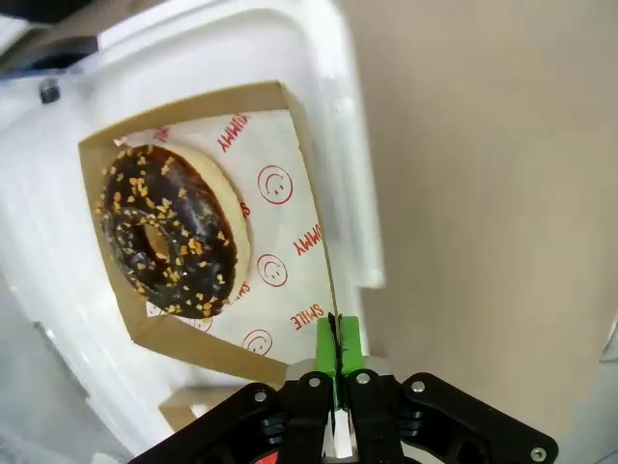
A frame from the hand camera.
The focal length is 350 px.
Looking at this photo, is the surface at <100, 29> farther from the camera than the surface at <287, 104>? Answer in JSON. -> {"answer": true}
From this vantage point, how far off is the surface at <596, 366> (metres)? Answer in JSON. -> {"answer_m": 0.268}
Is the surface at <171, 17> less than 0.08 m away from where the picture was taken? Answer in JSON. -> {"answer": false}
